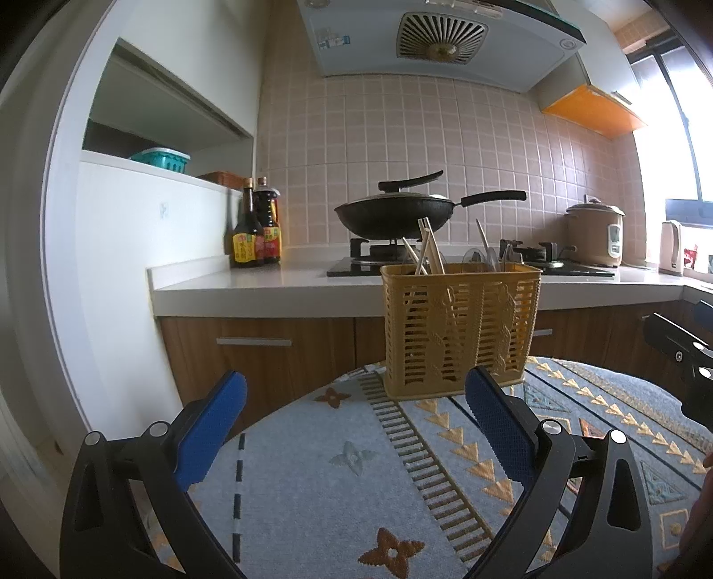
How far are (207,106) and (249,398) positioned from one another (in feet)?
2.595

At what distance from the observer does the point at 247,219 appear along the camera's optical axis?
2.422ft

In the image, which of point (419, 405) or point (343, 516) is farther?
point (419, 405)

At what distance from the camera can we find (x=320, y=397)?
0.307 meters

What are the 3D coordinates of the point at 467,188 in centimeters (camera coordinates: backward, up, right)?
(-91.8, 40.5, 41.7)

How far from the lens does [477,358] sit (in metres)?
0.283

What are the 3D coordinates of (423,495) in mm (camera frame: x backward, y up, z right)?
(-165, -153, 51)

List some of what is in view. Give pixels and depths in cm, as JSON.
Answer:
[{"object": "chopsticks", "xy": [429, 244], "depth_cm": 25.7}, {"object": "utensil basket", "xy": [461, 329], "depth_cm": 27.3}]

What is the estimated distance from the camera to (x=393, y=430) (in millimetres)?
245

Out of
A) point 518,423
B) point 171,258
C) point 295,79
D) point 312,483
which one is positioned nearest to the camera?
point 518,423

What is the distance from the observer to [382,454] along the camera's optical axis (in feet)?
0.705

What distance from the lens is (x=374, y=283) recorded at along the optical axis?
1.357 feet

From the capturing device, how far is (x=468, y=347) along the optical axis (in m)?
0.278

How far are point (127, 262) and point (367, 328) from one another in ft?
1.453

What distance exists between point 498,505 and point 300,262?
0.813 metres

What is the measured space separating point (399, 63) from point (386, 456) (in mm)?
1180

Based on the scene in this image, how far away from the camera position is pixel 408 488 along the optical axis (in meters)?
0.173

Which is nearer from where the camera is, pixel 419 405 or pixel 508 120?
pixel 419 405
